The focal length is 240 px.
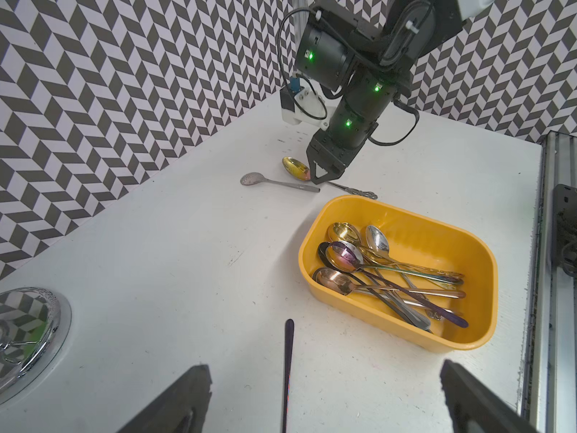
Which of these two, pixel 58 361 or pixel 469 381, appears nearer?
pixel 469 381

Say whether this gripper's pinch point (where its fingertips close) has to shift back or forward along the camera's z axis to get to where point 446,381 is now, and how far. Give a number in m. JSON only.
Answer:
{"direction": "back", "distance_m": 0.018}

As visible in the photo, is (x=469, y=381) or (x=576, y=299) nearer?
(x=469, y=381)

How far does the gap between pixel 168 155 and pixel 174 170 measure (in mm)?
40

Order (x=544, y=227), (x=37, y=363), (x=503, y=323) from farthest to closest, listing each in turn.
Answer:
(x=544, y=227) > (x=37, y=363) > (x=503, y=323)

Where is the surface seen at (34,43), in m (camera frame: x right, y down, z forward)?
(-0.342, -0.218, 0.390)

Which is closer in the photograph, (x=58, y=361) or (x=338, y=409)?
(x=338, y=409)

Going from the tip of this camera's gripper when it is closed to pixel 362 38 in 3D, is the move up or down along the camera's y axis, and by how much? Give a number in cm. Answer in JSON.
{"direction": "up", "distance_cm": 24.1}

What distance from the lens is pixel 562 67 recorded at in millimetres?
477

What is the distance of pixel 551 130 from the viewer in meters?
0.535

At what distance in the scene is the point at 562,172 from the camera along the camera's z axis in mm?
445

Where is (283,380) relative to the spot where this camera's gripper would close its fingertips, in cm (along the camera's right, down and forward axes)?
(-1.6, 13.1, 19.5)

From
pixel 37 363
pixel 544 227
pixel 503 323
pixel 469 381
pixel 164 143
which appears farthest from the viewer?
pixel 164 143

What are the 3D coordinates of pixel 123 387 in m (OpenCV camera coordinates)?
(-0.202, 0.199, 0.311)

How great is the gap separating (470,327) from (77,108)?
2.147 ft

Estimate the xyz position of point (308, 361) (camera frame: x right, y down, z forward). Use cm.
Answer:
(2.6, 17.2, 29.6)

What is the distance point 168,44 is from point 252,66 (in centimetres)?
23.7

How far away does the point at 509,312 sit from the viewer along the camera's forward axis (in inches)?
11.76

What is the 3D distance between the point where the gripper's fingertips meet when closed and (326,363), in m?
0.234

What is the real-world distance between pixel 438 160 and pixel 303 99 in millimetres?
328

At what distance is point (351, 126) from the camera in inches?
13.53

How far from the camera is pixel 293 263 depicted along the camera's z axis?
385 millimetres

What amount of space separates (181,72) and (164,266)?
1.265 feet

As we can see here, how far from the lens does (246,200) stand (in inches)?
19.31

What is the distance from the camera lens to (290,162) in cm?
49.7

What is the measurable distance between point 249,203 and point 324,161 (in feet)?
0.571

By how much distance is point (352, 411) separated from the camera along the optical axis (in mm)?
257
